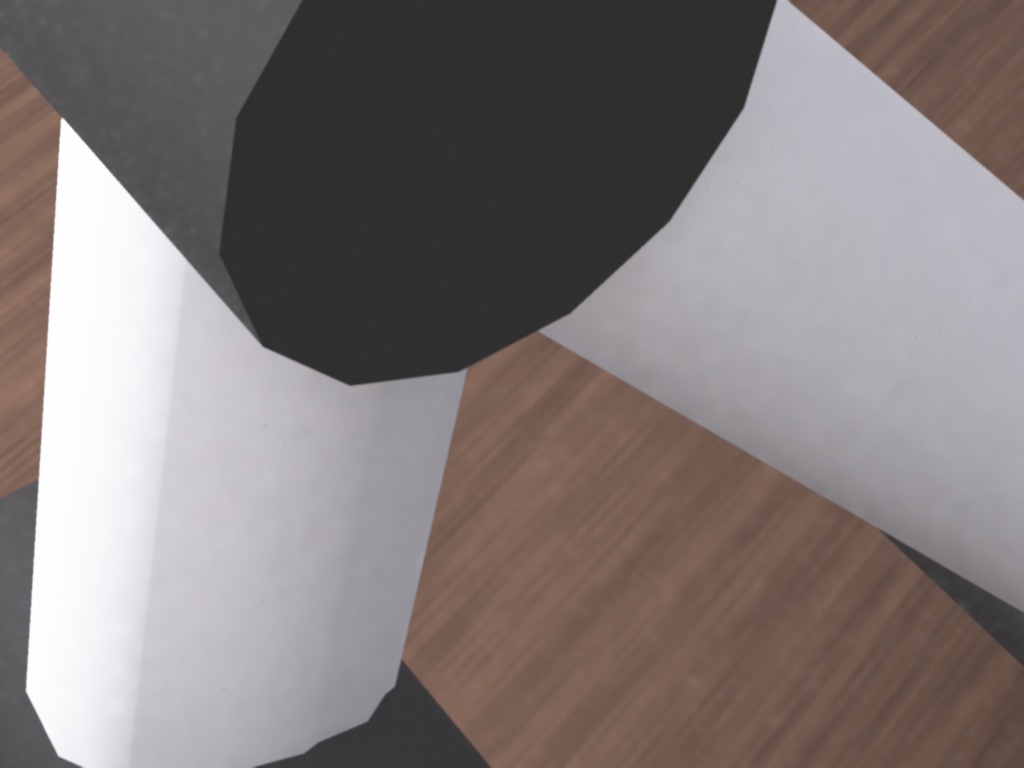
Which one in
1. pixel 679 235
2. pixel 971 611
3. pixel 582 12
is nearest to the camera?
pixel 582 12

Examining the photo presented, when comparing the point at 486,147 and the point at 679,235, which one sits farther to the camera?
the point at 679,235

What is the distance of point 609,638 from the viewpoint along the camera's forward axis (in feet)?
2.115

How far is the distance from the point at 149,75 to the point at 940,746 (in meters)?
0.391

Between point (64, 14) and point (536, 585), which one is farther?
point (536, 585)

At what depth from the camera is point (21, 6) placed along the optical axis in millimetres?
332

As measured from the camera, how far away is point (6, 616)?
46.6cm

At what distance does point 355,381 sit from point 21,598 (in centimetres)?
15.7

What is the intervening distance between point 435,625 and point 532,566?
0.122 ft

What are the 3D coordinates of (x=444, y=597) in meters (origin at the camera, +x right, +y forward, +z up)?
(-0.021, 0.654, -0.065)

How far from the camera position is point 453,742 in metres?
0.463

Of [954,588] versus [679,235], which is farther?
[954,588]

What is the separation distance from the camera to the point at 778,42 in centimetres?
38.3

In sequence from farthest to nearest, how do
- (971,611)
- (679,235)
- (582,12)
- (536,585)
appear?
(536,585)
(971,611)
(679,235)
(582,12)

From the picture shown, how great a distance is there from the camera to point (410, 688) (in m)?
0.472

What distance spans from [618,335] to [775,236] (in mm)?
34

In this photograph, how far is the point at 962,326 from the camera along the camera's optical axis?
0.425 meters

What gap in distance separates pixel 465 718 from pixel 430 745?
0.175 m

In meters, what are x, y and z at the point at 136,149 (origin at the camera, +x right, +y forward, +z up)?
(-0.055, 0.314, 0.034)

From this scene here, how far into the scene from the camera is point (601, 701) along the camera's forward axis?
2.065 ft

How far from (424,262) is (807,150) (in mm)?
88

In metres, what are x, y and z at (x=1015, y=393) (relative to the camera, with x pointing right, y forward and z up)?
(0.104, 0.442, -0.002)

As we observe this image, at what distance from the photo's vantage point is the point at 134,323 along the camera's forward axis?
0.365 m
